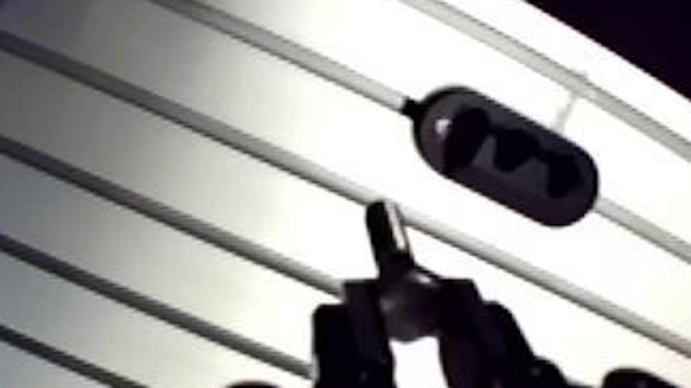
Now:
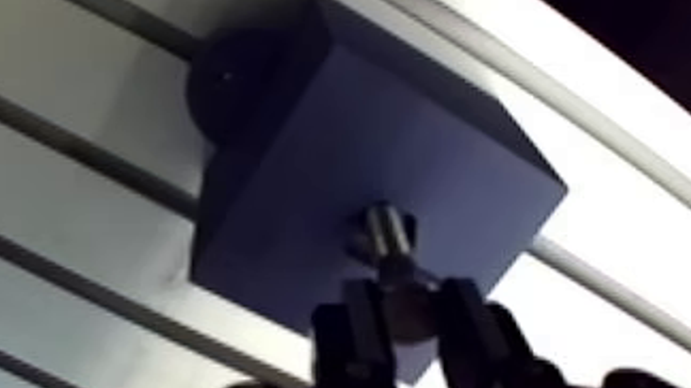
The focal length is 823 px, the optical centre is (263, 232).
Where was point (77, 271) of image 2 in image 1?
out of view
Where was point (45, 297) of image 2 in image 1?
out of view
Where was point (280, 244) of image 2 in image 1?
out of view
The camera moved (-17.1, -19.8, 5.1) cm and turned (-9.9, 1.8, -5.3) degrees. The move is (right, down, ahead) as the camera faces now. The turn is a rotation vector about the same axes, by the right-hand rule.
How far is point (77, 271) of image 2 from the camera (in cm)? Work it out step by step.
In image 1: out of view, so can't triangulate
Depth by eye ≈ 29.8 cm
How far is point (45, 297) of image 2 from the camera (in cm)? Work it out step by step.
In image 1: out of view, so can't triangulate
Depth by eye ≈ 30.4 cm
